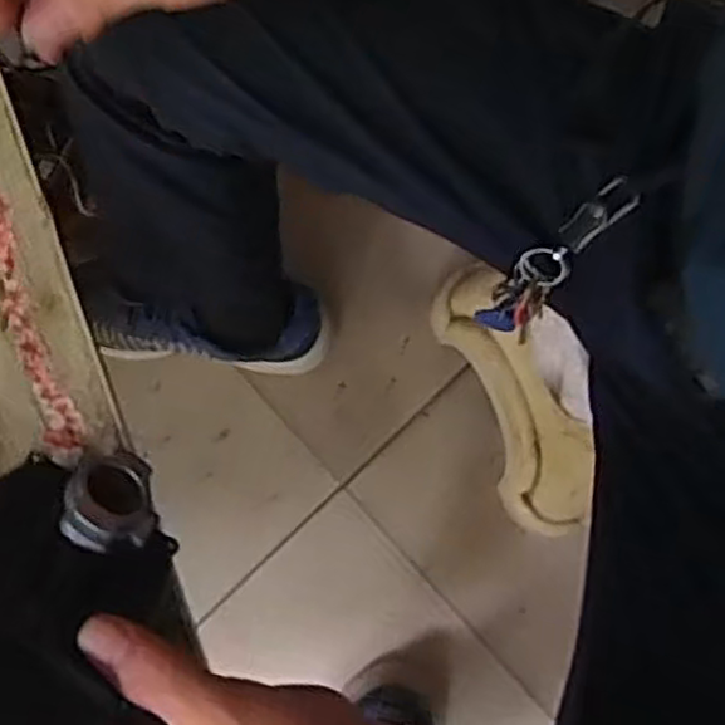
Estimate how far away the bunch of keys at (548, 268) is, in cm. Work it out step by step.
Edge pixels: (626, 179), (490, 330)
Physical size ~ 13.4 cm
Size in pixels = sqrt((626 - 490)**2 + (330 - 179)**2) = 203 px
Focal length ~ 880 px
Depth = focal length * physical size / size in pixels = 880 * 13.4 / 203 = 58.1 cm
